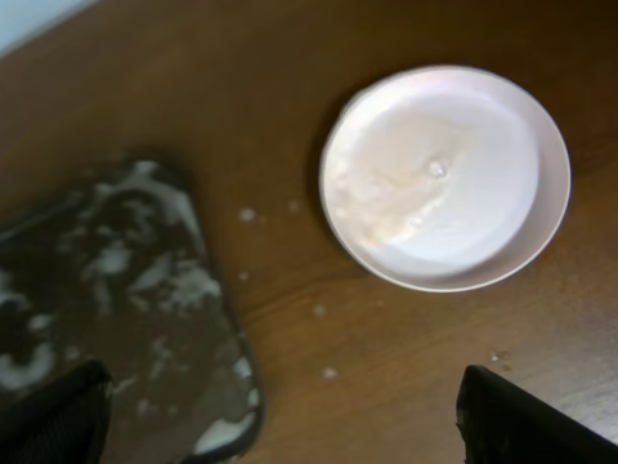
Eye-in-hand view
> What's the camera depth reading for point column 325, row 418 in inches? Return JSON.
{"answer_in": 13.5}
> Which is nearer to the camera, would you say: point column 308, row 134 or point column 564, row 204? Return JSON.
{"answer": "point column 564, row 204"}
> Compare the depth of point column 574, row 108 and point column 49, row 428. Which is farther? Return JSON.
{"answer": "point column 574, row 108"}
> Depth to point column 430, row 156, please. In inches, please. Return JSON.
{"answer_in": 14.2}
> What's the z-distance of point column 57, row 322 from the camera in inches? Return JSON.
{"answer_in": 15.5}
